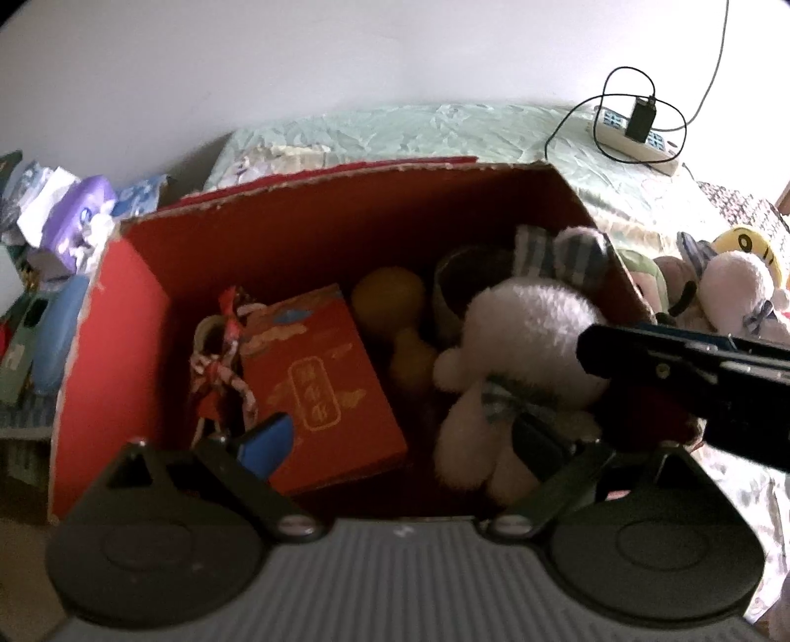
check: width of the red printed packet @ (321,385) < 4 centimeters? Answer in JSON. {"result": false}
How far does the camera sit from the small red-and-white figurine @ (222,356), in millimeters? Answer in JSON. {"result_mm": 207}
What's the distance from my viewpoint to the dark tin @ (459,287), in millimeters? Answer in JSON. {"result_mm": 249}
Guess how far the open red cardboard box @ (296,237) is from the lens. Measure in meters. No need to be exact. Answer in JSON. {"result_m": 0.23}
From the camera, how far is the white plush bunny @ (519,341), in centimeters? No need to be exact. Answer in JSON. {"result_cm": 15}
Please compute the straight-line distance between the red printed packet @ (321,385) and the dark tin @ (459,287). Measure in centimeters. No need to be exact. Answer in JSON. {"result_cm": 11}
